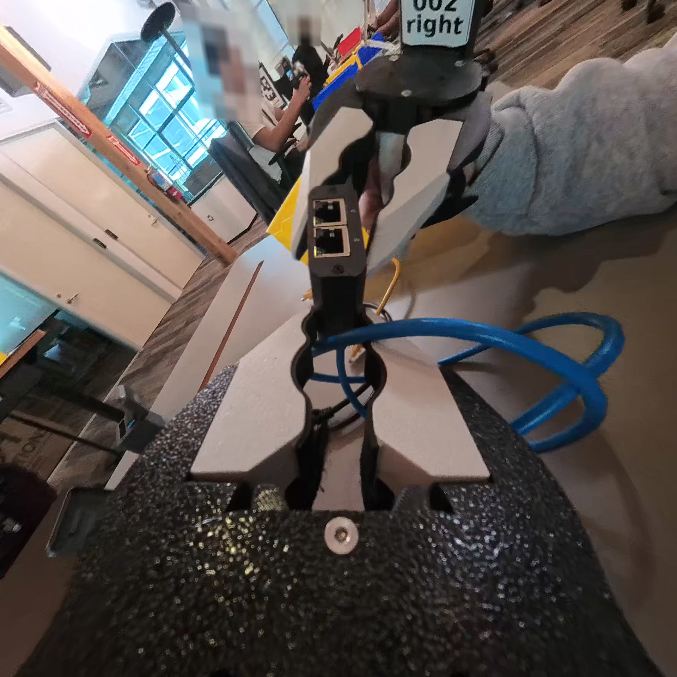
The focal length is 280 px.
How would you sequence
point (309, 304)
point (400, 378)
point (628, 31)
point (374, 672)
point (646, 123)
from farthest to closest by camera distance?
point (628, 31)
point (309, 304)
point (646, 123)
point (400, 378)
point (374, 672)

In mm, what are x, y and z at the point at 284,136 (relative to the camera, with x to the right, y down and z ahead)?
(-339, -1255, 1770)

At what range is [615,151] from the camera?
194mm

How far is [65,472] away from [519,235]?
12.507 ft

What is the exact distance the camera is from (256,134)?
171.6 cm

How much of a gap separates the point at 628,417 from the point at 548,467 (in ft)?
0.16

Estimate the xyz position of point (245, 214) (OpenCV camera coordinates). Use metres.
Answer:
(-1.455, -1.939, 4.431)

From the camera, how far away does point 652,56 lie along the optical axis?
0.19 meters

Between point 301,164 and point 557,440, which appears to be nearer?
point 557,440

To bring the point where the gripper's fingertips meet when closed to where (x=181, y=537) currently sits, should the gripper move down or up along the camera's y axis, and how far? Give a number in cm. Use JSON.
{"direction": "down", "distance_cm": 5.1}

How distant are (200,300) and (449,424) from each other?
3.90 metres

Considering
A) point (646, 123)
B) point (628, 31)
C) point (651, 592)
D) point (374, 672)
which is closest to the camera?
point (374, 672)

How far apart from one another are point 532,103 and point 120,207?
543.6 cm

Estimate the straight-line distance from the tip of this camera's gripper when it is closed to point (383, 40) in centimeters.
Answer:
294.6

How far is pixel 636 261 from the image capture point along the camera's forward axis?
0.20 metres

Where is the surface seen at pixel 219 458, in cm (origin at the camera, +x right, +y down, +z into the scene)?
(-2.8, 2.8, 6.6)

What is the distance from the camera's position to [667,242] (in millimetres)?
196

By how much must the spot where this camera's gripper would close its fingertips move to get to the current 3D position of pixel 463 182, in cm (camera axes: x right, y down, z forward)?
(6.7, -6.8, 0.0)

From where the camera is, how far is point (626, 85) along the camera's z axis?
188mm

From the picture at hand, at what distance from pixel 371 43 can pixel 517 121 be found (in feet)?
7.29

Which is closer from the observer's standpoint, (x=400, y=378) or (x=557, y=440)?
(x=400, y=378)

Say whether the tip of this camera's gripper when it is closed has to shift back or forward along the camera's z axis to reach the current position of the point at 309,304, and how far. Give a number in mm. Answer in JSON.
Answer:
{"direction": "forward", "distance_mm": 292}

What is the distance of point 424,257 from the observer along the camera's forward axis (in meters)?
0.35

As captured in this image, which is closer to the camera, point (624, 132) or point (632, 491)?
point (632, 491)

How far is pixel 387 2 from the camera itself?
9.036ft

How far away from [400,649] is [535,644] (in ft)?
0.06

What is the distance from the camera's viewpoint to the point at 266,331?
47.0 cm
